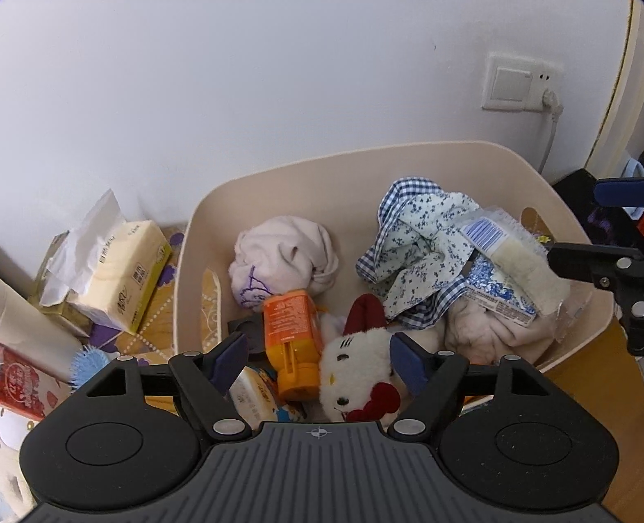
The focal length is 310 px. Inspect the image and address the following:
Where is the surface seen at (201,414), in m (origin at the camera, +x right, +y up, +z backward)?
(-0.030, -0.038, -0.064)

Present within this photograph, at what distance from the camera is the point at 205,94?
296 mm

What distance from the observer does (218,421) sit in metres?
0.063

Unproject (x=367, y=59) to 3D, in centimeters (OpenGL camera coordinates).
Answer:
(4.8, 21.1, -26.9)

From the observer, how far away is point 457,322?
220 mm

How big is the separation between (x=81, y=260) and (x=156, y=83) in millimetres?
216

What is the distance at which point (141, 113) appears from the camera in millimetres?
292

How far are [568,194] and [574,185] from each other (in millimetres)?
44

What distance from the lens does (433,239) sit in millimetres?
246

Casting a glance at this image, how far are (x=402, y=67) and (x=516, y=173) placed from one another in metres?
0.160

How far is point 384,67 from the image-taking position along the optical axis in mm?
275

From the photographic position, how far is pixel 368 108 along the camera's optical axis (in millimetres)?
314

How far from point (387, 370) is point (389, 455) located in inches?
5.69

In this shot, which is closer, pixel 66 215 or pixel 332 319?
pixel 332 319

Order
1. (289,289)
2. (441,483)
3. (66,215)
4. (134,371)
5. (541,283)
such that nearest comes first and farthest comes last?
(441,483), (134,371), (541,283), (289,289), (66,215)

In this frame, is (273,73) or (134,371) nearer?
(134,371)

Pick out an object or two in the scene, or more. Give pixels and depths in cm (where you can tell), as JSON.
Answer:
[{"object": "blue hairbrush", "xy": [88, 363], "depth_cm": 24.8}, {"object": "beige bin", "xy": [402, 160], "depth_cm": 25.4}, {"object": "orange bottle", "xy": [291, 332], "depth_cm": 22.1}, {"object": "red packet", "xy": [17, 382]}, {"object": "red bow", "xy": [384, 399], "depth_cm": 17.5}, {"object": "pink cloth", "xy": [283, 258], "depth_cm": 23.8}]

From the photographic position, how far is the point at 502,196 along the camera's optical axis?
0.865 ft
